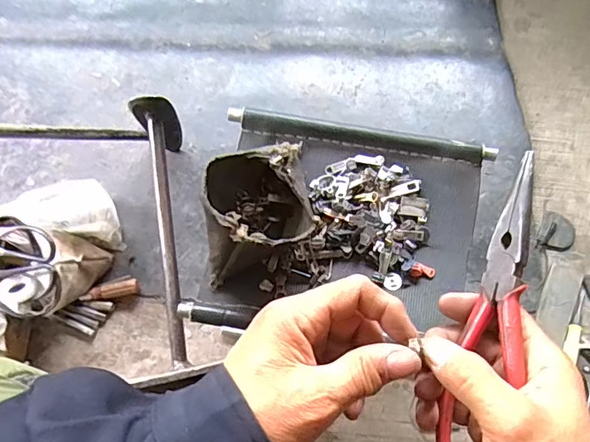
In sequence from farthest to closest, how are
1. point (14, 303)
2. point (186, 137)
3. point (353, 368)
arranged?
1. point (186, 137)
2. point (14, 303)
3. point (353, 368)

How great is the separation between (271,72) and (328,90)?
0.099m

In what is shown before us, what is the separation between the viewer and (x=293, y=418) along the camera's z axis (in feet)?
0.785

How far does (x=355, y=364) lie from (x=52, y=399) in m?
0.155

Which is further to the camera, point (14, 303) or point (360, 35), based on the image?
point (360, 35)

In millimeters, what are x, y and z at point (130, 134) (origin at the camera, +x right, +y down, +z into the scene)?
(-224, -119, 702)

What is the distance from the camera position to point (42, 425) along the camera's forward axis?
0.237 metres

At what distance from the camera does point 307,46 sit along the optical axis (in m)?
0.830

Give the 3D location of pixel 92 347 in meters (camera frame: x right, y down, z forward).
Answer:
(-0.275, 0.173, 0.697)

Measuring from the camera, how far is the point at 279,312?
0.268 meters

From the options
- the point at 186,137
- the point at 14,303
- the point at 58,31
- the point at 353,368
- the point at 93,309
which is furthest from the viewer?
the point at 58,31

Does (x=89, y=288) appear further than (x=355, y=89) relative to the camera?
No

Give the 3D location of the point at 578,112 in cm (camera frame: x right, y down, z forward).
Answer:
(45.3, -17.4, 75.5)

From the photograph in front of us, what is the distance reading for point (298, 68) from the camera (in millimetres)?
812

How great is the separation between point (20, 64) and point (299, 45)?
0.450 m

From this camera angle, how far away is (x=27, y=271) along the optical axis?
2.164ft

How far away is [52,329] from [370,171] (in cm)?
50.8

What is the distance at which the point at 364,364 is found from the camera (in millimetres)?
260

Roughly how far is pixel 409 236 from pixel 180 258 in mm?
356

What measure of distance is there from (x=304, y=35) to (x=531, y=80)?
0.379 m

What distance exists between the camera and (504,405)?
0.226 m

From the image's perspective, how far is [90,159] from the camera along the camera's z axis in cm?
77.6

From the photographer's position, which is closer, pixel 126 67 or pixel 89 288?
pixel 89 288
